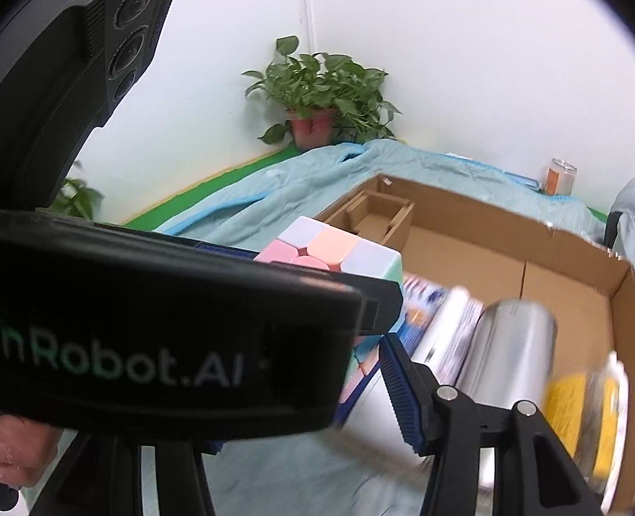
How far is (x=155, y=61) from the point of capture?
1.587 ft

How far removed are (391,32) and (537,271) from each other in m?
0.784

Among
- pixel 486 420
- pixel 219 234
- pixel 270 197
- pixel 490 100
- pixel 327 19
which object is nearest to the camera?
pixel 486 420

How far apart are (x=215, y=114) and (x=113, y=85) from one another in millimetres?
757

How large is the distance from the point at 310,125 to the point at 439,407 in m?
0.859

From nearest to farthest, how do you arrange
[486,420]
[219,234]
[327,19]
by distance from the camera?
[486,420] < [219,234] < [327,19]

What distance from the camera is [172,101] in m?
0.576

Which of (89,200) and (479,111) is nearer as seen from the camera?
(89,200)

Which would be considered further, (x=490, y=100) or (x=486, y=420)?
(x=490, y=100)

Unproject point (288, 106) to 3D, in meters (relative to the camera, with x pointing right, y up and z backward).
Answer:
(-0.087, 0.453, -0.754)

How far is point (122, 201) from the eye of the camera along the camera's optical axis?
1.890 feet

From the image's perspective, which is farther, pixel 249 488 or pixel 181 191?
pixel 181 191

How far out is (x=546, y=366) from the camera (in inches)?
5.83

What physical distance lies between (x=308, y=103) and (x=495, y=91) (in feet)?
1.742

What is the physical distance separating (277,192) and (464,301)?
1.250 ft

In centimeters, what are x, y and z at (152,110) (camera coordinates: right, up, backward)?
(-41.0, 36.7, -54.6)

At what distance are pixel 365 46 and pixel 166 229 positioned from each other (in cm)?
80.7

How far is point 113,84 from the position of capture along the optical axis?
6.3 centimetres

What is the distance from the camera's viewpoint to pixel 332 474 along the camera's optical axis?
17.9 cm

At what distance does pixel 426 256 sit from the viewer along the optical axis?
37.7 centimetres

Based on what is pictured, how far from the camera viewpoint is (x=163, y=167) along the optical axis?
0.637 m

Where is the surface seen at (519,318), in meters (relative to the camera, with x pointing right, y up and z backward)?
(0.163, -0.048, -0.182)

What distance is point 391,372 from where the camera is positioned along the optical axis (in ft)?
0.317
